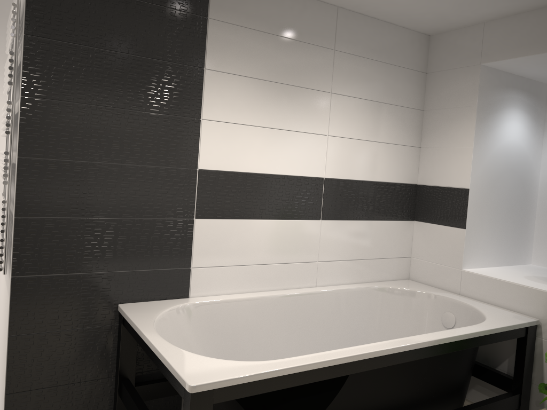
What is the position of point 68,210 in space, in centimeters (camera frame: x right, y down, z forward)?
(-100, 10, 231)

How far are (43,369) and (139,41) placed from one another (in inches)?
67.0

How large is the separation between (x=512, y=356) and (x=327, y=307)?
1158 millimetres

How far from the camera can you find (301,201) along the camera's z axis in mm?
3043

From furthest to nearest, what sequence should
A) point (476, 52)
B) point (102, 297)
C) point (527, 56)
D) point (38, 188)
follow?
point (476, 52), point (527, 56), point (102, 297), point (38, 188)

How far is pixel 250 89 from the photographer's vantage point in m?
2.79

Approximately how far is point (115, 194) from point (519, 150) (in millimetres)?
2854

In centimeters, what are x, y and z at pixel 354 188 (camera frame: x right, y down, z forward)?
(56, -1, 327)

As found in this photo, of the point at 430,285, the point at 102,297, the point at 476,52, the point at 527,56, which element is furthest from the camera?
the point at 430,285

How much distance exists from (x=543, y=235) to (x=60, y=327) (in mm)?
3384

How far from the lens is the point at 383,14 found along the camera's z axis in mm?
3183

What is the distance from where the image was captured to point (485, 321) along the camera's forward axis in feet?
8.71

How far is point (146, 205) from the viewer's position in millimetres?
2513

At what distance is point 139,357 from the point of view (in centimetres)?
255

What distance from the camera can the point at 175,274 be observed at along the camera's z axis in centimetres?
263

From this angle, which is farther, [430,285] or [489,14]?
[430,285]

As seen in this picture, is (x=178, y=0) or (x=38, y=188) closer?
(x=38, y=188)

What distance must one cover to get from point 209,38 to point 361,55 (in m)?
1.13

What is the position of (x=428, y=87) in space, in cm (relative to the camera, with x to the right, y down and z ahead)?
(116, -77, 355)

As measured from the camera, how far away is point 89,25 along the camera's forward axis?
90.6 inches

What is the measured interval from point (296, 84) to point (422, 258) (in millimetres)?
1620

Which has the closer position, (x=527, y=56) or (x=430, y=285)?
(x=527, y=56)

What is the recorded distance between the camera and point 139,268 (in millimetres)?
2519
